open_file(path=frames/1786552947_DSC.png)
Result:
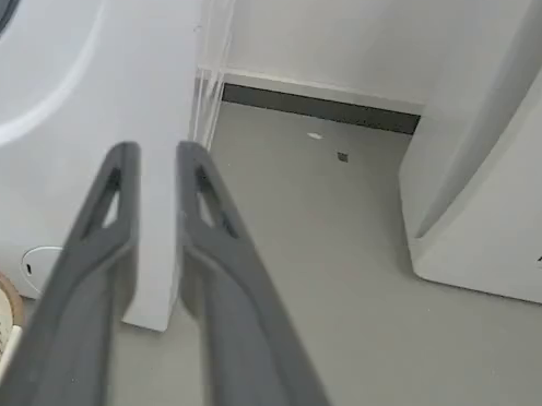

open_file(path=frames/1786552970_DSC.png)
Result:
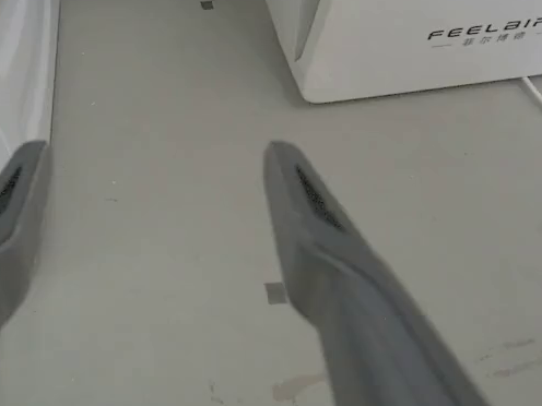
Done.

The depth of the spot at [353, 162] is 0.61 metres.
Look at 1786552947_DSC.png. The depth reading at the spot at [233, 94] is 1.02 metres.
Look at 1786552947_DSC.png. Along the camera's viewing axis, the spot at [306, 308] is 0.73 metres out.
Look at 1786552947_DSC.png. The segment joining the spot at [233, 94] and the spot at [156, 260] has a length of 0.55 metres.
